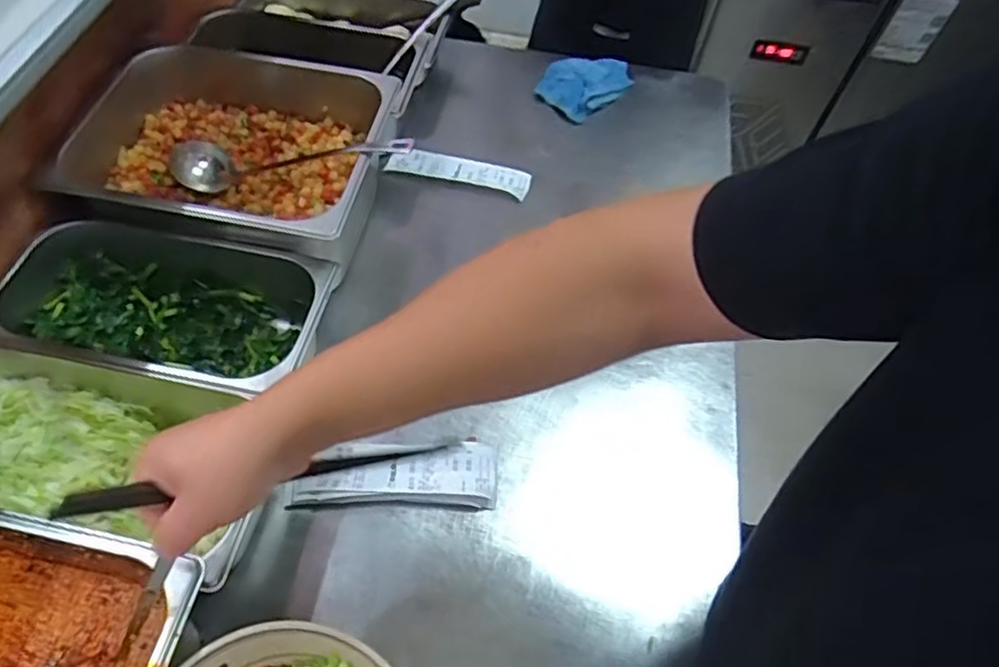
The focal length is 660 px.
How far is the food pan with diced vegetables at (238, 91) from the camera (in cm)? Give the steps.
Edge pixels: (77, 122), (371, 207)
Real span ≈ 36.0 cm
Span in pixels = √((371 − 77)² + (207 − 122)²) = 306 px
Distance = focal length × real span / span in pixels = 660 × 36.0 / 306 = 77.6 cm
